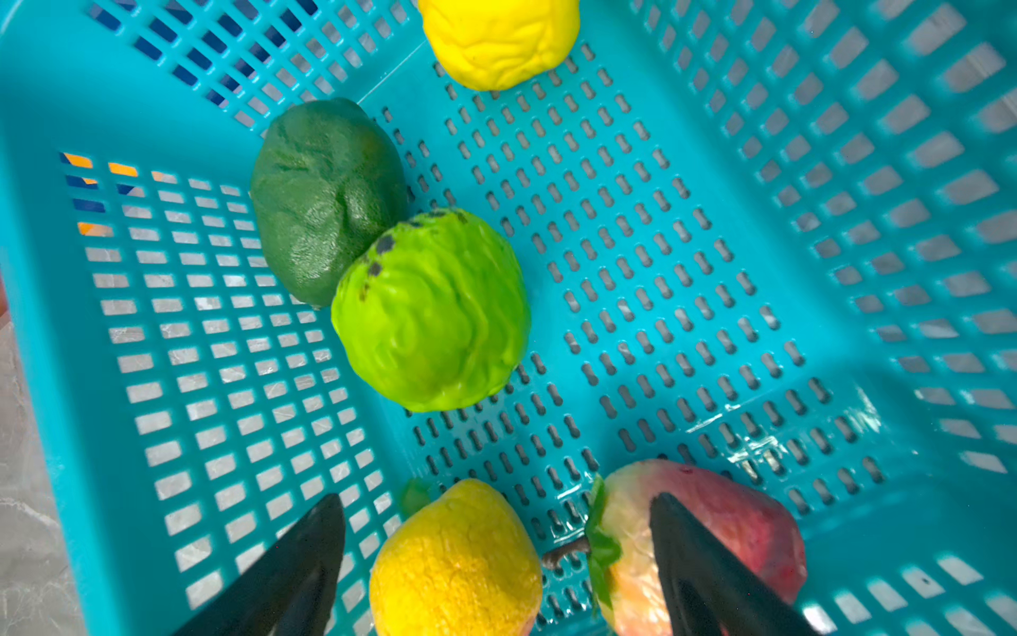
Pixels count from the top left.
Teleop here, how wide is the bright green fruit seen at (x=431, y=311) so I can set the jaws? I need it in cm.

7.0 cm

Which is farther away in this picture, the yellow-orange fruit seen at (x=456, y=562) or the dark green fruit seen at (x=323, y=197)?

the dark green fruit

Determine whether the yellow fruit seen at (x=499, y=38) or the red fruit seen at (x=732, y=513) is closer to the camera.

the red fruit

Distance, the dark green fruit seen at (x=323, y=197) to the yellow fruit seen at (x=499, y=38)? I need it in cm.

8.8 cm

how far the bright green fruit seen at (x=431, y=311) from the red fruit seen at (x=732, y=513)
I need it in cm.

11.2 cm

